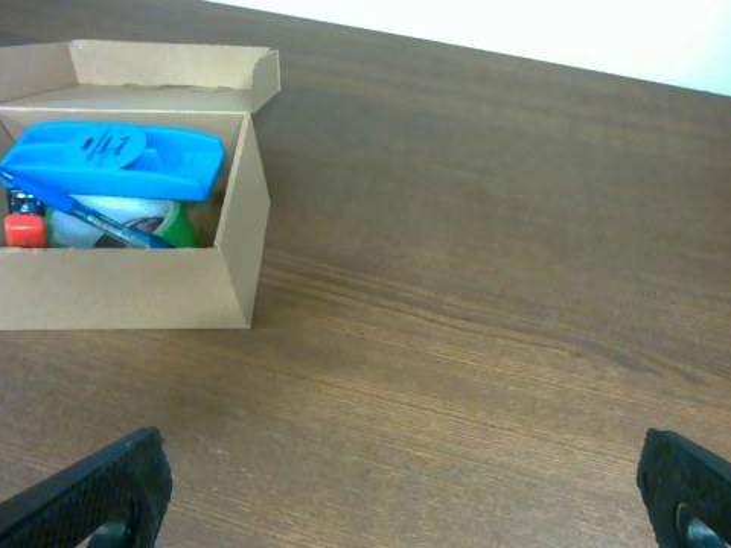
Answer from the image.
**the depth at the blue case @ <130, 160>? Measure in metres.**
approximately 0.336 m

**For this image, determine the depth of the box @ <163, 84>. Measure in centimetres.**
approximately 48.5 cm

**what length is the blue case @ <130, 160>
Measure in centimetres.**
approximately 14.4 cm

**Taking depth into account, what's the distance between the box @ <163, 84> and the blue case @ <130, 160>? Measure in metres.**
approximately 0.191 m

